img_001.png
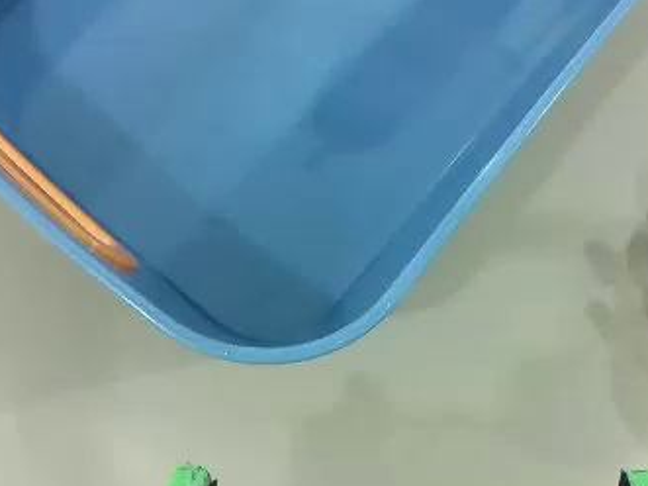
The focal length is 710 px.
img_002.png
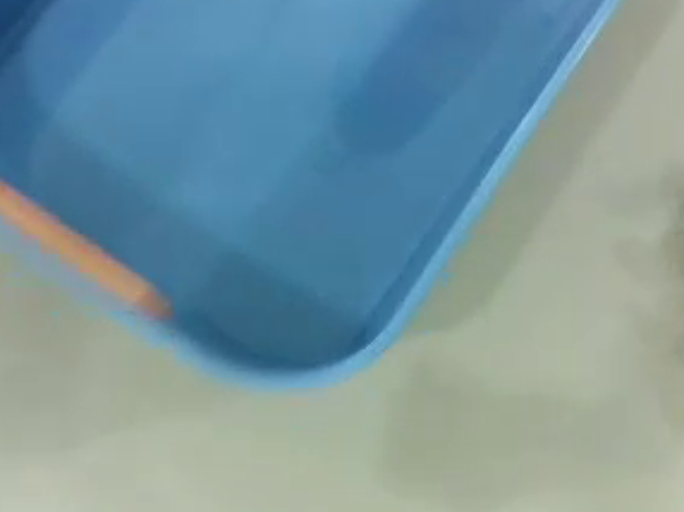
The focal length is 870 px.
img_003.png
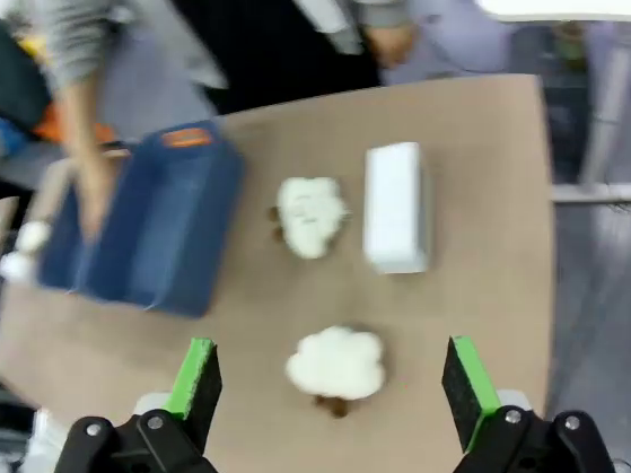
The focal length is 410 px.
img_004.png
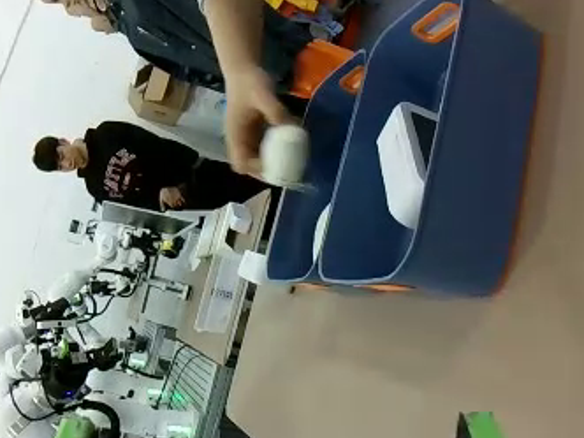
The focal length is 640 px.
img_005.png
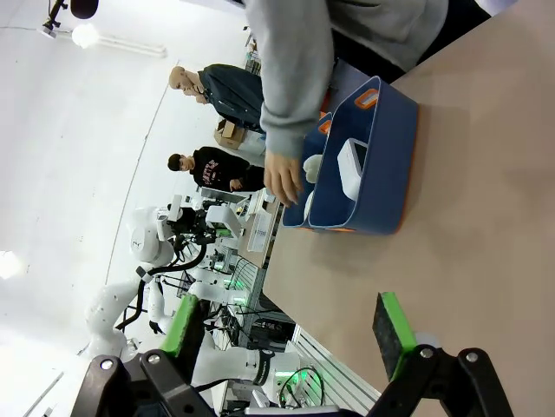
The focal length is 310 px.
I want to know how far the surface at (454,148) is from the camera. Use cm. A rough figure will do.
About 41 cm.
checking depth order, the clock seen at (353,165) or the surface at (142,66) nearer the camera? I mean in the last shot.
The clock seen at (353,165).
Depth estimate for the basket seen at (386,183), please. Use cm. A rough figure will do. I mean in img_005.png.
About 48 cm.
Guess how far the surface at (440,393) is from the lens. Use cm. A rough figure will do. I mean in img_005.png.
About 9 cm.
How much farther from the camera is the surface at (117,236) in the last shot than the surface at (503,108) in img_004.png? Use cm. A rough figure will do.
322 cm.
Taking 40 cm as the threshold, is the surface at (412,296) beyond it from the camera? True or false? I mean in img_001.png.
False.
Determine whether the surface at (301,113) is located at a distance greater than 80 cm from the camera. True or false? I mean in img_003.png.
False.
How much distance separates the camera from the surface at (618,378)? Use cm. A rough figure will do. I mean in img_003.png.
About 87 cm.
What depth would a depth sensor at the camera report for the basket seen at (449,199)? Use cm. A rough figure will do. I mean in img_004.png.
About 48 cm.
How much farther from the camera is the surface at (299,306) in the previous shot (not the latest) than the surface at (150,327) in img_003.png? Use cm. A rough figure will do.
39 cm.
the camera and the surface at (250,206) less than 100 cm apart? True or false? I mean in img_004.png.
False.
